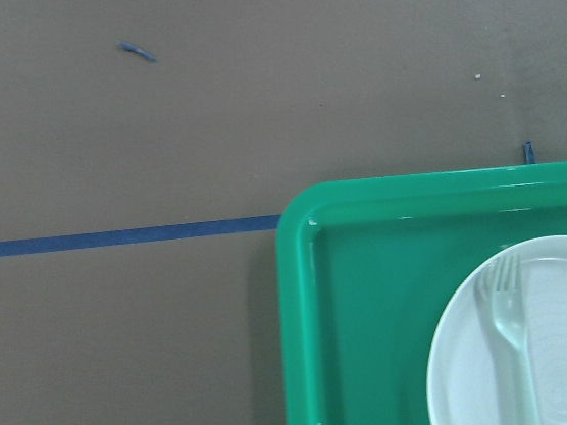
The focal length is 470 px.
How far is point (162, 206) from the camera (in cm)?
30.0
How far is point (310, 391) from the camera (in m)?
0.267
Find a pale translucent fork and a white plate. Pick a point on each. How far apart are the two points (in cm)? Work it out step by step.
Pale translucent fork: pixel (499, 287), depth ≈ 28.1 cm
White plate: pixel (562, 267), depth ≈ 28.5 cm
Gap in the image plane ≈ 4.2 cm
Depth gap = 28.5 − 28.1 = 0.4 cm
Straight-line distance = √(gap in the image plane² + depth gap²) = √(4.2² + 0.4²) = 4.2 cm
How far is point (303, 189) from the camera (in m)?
0.305
